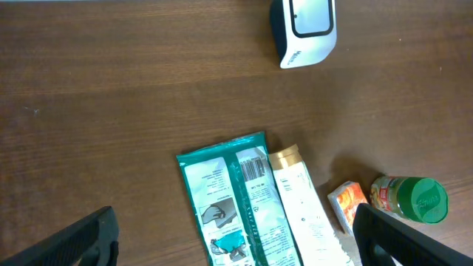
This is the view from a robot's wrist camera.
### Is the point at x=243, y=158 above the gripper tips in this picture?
yes

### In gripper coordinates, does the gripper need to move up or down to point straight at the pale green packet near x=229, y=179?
down

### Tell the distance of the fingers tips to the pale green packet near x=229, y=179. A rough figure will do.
around 270 mm

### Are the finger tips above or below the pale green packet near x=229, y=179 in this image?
below

